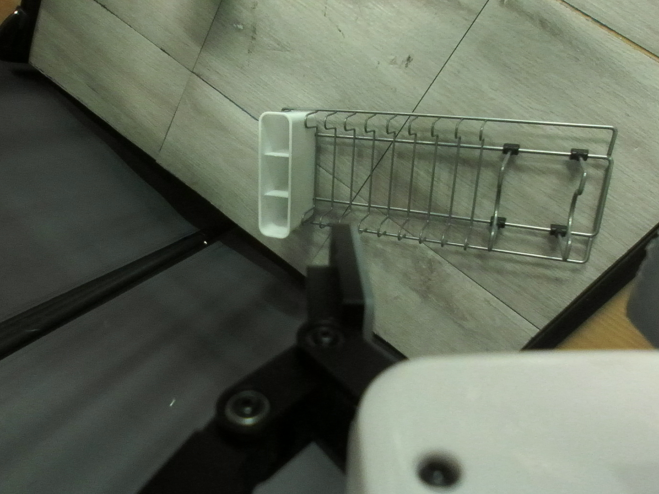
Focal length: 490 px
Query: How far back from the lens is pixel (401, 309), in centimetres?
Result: Approx. 71.6 centimetres.
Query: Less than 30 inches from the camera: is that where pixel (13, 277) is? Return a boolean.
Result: True
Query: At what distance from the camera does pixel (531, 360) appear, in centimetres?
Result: Approx. 8.3 centimetres.
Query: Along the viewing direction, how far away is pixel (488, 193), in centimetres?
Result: Approx. 62.4 centimetres.
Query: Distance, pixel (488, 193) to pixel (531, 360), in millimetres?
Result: Approx. 571 millimetres.
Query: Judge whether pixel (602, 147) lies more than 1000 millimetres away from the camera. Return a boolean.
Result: False
